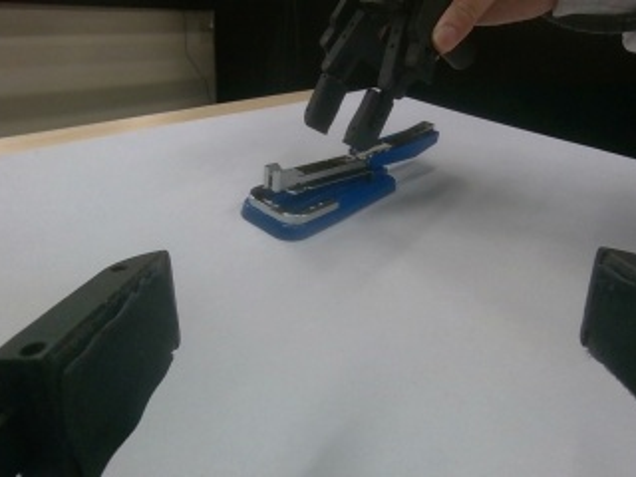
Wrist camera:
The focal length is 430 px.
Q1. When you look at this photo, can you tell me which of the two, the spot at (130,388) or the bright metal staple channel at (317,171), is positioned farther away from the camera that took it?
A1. the bright metal staple channel at (317,171)

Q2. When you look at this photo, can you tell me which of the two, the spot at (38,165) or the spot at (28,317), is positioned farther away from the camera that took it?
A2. the spot at (38,165)

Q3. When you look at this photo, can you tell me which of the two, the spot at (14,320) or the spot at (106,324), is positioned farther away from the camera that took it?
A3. the spot at (14,320)

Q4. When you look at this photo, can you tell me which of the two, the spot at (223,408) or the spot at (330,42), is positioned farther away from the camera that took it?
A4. the spot at (330,42)

